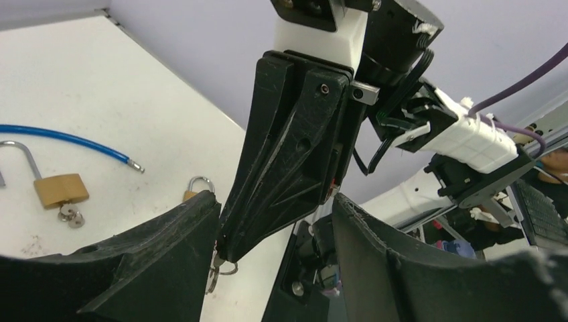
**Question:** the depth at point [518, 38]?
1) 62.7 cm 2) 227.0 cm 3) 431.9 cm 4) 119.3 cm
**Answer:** 1

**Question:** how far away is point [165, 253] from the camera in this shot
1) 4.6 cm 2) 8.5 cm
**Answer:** 2

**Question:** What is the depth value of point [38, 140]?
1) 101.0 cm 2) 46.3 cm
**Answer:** 2

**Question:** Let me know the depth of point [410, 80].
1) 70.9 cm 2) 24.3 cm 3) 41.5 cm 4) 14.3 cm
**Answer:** 2

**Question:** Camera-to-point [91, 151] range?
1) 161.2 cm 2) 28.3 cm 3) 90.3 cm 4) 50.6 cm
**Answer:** 4

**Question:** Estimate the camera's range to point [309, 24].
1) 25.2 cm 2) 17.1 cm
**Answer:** 2

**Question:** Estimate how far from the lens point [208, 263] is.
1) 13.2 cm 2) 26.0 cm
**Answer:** 1

